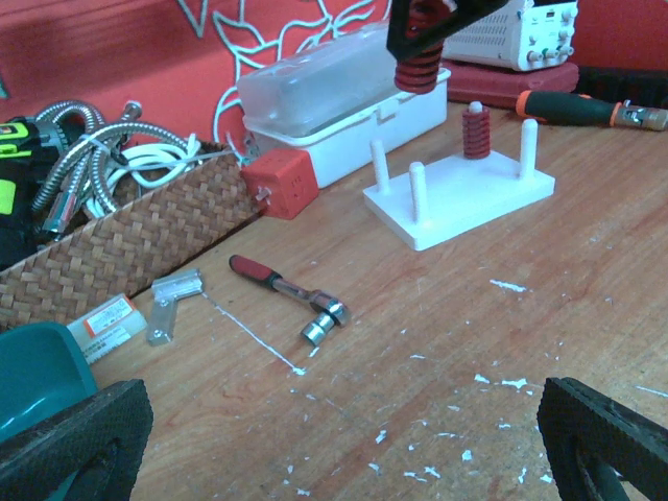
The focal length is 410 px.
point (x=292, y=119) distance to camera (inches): 18.0
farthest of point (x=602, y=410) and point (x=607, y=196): point (x=607, y=196)
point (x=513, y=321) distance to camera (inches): 11.3
